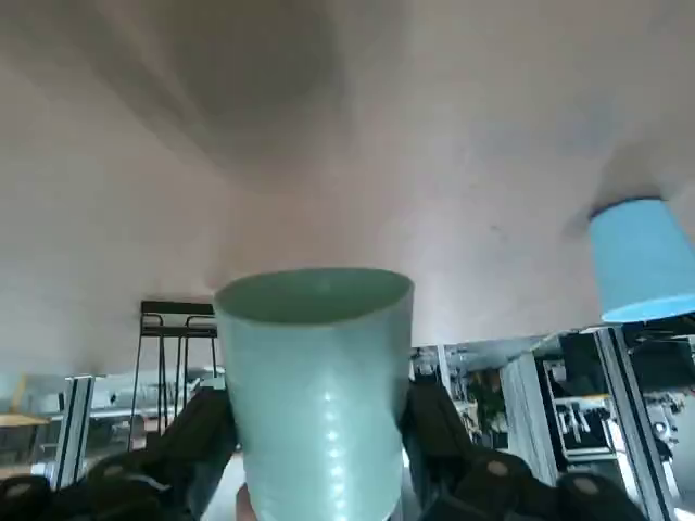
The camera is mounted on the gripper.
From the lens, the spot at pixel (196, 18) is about 16cm away.
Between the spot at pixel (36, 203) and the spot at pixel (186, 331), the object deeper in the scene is the spot at pixel (186, 331).
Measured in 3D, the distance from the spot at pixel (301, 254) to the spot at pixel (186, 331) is 28cm.
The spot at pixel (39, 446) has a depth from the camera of 253cm.
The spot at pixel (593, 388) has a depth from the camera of 454cm.
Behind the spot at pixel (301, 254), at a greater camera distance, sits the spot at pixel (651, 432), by 37cm.
